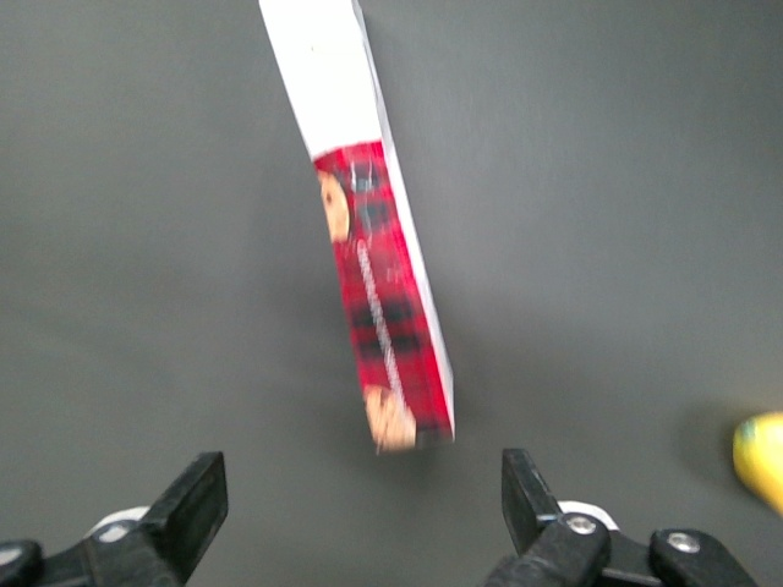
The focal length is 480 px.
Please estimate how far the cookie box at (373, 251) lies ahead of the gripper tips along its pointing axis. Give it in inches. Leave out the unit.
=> 2.9
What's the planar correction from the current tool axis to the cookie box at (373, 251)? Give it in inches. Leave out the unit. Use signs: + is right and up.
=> [0.1, 2.5]
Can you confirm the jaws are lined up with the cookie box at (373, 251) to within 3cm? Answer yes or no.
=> No
